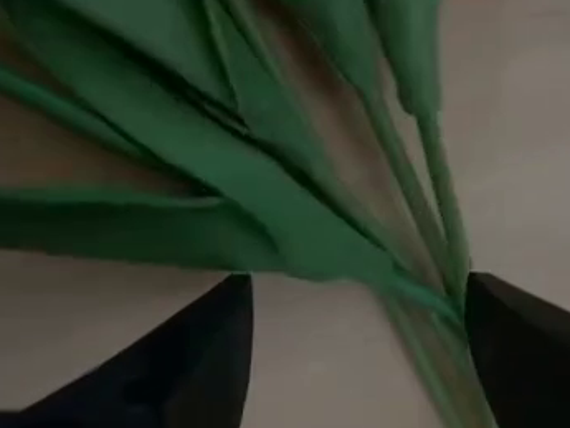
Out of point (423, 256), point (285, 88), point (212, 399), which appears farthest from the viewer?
point (423, 256)

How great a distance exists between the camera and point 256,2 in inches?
3.95

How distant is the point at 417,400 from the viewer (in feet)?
0.502

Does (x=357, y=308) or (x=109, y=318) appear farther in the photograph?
(x=357, y=308)

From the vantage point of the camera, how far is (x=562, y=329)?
0.241ft

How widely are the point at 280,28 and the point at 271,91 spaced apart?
13 mm

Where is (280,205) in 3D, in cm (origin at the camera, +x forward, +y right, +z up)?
(10.8, -0.1, 0.2)

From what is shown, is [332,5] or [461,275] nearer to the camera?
[332,5]

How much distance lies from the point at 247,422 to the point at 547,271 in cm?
9.7

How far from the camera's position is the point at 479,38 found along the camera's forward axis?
124 mm

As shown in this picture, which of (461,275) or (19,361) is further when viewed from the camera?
(461,275)

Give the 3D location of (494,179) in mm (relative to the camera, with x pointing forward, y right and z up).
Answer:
(139, 56, 9)

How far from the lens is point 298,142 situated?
106mm

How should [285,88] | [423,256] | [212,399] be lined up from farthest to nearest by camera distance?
1. [423,256]
2. [285,88]
3. [212,399]

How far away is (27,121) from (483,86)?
0.331 feet

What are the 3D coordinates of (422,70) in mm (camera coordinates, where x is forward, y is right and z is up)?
(109, 28, 30)

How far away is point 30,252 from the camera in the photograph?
0.103 metres

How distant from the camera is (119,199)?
10.1 cm

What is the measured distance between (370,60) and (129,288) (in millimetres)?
67

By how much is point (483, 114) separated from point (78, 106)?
3.68 inches

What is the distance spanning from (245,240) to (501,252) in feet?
0.257

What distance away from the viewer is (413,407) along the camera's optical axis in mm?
153

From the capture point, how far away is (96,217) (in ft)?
0.334
